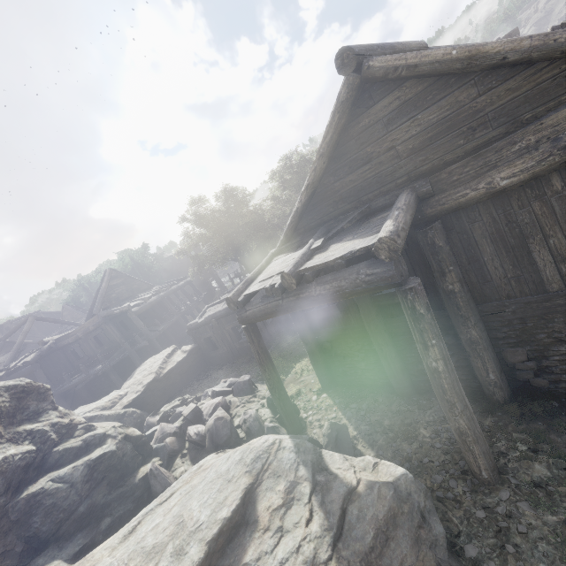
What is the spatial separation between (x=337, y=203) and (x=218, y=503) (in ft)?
22.0

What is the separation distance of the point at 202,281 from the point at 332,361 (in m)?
38.2

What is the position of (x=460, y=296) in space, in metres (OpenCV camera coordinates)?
(3.70, 0.29, 5.90)

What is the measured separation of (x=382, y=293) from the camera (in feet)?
23.5

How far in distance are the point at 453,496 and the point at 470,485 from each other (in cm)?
39

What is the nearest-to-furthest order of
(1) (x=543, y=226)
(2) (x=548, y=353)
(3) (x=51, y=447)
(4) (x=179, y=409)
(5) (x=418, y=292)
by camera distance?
(5) (x=418, y=292) < (1) (x=543, y=226) < (2) (x=548, y=353) < (3) (x=51, y=447) < (4) (x=179, y=409)

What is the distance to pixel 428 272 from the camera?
640 centimetres

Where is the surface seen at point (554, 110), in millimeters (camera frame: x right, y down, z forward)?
(4197, -2654, 4367)

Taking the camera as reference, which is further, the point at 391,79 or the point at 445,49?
the point at 391,79

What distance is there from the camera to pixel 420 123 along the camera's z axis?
5.37 metres

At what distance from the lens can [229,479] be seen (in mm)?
5309

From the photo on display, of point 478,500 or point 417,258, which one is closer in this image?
point 478,500

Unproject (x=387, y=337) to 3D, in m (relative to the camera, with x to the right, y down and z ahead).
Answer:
(2.74, 1.42, 7.41)

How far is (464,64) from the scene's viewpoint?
456 cm

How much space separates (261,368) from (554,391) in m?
6.50

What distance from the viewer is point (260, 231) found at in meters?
33.9

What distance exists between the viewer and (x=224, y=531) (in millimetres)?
4496

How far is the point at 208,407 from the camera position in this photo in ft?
31.3

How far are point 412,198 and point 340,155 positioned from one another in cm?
196

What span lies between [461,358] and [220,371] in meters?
12.2

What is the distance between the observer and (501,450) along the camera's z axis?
536 cm

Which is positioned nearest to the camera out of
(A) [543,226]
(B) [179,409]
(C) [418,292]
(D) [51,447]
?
(C) [418,292]

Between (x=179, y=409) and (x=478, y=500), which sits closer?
(x=478, y=500)
